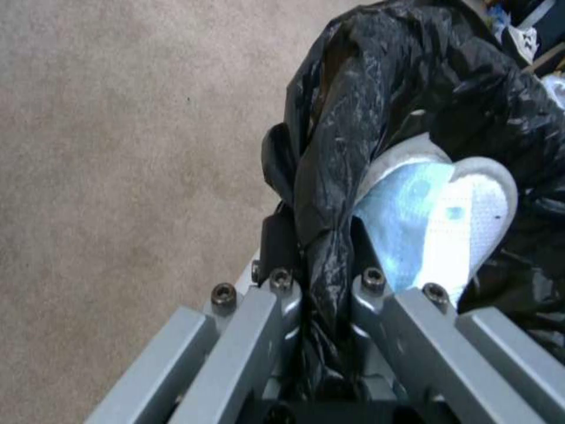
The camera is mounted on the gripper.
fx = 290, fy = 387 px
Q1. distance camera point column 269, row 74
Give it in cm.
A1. 80.2cm

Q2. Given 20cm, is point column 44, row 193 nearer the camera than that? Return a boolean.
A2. false

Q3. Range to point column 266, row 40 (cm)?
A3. 85.2cm

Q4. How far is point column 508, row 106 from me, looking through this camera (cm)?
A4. 17.6cm

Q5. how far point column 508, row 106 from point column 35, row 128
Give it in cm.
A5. 59.9cm

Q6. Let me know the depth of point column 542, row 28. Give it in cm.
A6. 238.5cm

